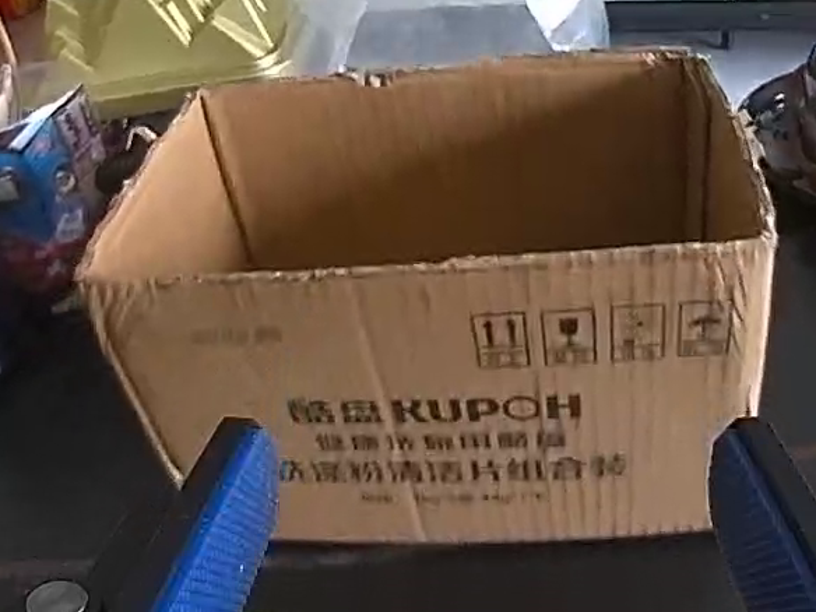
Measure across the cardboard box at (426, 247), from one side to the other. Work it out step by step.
Actual span ≈ 20.0 cm
Edge pixels: (419, 72), (439, 541)
Span in the image = √((439 - 419)² + (541 - 72)²) = 469 px
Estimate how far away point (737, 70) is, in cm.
149.3
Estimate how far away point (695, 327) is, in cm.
26.1
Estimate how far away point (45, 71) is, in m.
0.525
